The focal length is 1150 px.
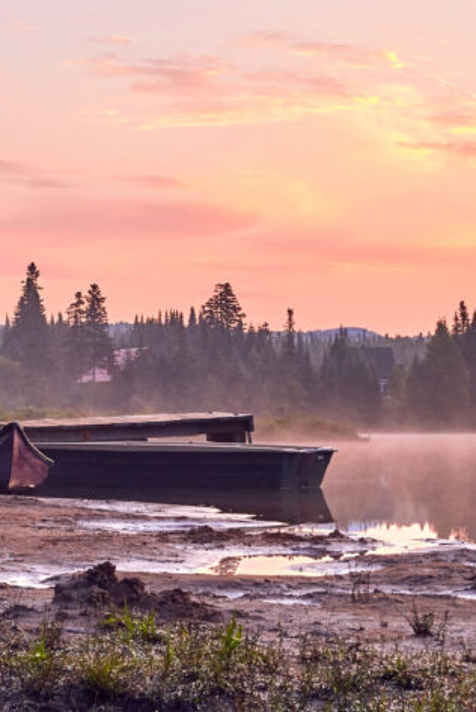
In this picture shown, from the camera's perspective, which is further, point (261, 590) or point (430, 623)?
point (261, 590)

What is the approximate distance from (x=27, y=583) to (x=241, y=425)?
2733 cm

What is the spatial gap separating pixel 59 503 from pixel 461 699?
1964 cm

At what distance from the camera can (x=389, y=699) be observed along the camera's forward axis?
714 cm

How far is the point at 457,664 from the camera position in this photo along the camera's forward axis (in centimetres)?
828

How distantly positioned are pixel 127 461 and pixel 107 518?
868 cm

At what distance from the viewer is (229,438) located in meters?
40.7

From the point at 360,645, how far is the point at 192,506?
63.7 ft

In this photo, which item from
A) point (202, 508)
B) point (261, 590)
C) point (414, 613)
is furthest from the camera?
point (202, 508)

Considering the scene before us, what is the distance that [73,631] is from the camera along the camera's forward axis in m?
9.13

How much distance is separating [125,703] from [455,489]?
31799 millimetres

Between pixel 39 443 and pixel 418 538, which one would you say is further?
pixel 39 443

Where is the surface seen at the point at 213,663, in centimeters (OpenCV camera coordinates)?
(-16, 196, 764)

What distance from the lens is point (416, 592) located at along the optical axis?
13.2m

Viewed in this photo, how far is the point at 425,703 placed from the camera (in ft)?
22.6

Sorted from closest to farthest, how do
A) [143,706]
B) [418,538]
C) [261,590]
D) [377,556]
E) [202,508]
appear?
[143,706] < [261,590] < [377,556] < [418,538] < [202,508]

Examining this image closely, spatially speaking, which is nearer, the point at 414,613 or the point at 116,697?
the point at 116,697

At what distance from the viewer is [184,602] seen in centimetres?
1046

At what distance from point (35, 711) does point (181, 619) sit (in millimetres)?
3182

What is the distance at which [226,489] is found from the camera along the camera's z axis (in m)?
31.1

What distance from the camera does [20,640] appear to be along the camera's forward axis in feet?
27.6

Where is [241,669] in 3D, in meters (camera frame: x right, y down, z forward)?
(0.02, 2.01, 7.68)

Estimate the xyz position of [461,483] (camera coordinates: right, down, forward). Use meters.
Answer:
(7.74, 4.38, 40.60)
